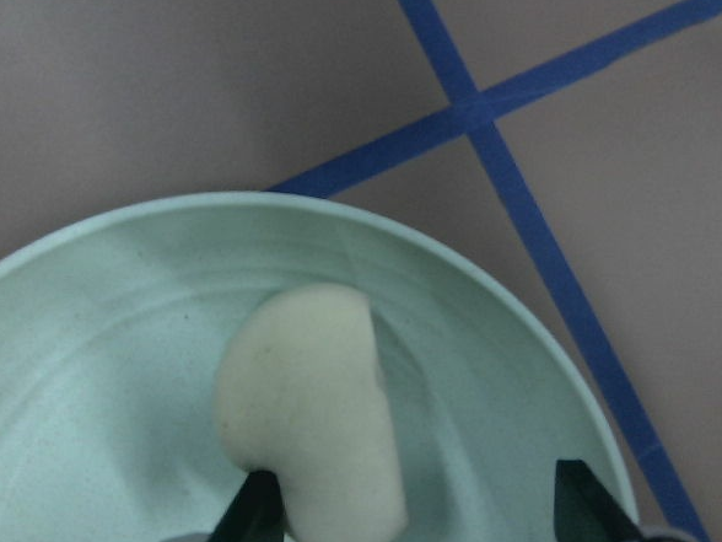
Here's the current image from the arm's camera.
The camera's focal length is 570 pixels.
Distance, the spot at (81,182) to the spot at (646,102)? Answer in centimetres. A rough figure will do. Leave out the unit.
17
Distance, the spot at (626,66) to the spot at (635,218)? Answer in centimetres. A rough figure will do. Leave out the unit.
5
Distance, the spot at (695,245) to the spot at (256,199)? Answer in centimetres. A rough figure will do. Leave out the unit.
14
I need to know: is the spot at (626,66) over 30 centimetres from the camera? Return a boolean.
false
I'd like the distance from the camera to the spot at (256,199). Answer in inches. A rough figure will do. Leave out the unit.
6
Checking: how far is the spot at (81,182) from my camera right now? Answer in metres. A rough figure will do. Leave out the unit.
0.16
